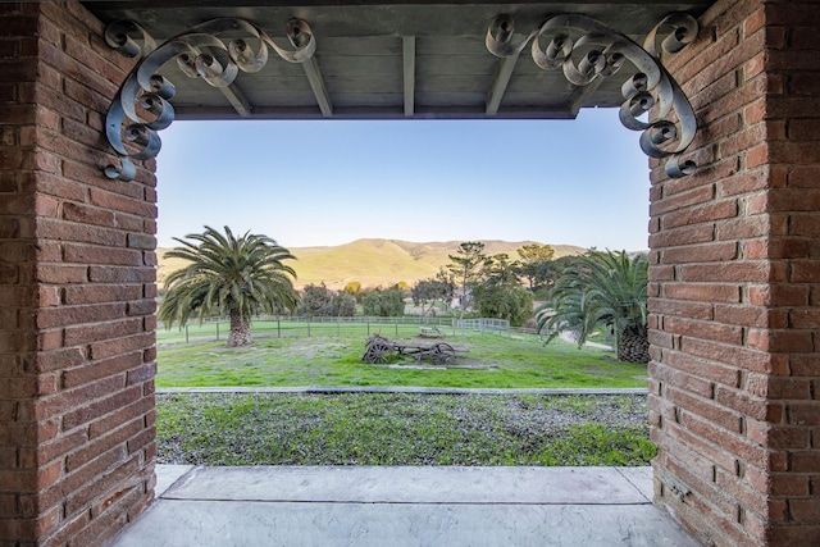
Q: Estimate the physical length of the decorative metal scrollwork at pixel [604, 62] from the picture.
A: about 0.9 metres
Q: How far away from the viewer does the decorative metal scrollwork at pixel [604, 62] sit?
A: about 1.7 metres
